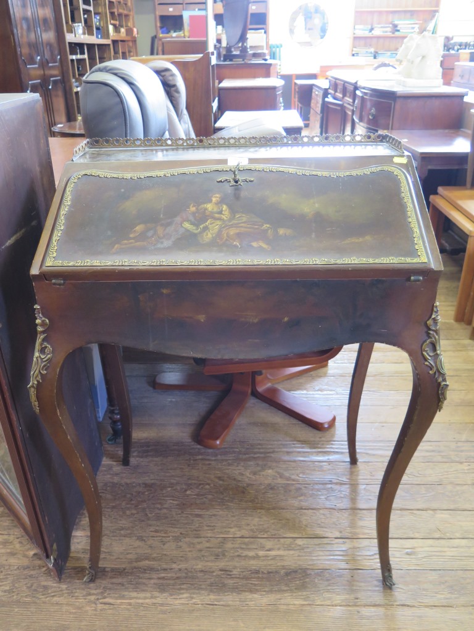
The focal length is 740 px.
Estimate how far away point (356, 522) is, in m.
1.713
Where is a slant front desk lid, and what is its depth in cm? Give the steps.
Location: (240, 207)
Endpoints: (50, 213), (423, 204)
Span in the image = √((423 − 50)² + (213 − 204)²) = 373 px
True span ≈ 68.2 cm
Depth = focal length × true span / span in the image = 740 × 68.2 / 373 = 135.3 cm
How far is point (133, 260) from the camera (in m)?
1.286
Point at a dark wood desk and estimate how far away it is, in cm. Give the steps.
Location: (241, 273)
Endpoints: (32, 270), (440, 273)
Span in the image = √((440 − 32)² + (273 − 270)²) = 408 px
True span ≈ 74.0 cm
Depth = focal length × true span / span in the image = 740 × 74.0 / 408 = 134.2 cm
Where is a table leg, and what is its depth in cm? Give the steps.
Location: (412, 429)
Endpoints: (384, 583), (435, 305)
Span in the image = √((435 − 384)² + (583 − 305)²) = 283 px
True span ≈ 53.5 cm
Depth = focal length × true span / span in the image = 740 × 53.5 / 283 = 139.9 cm
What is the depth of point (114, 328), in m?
1.346
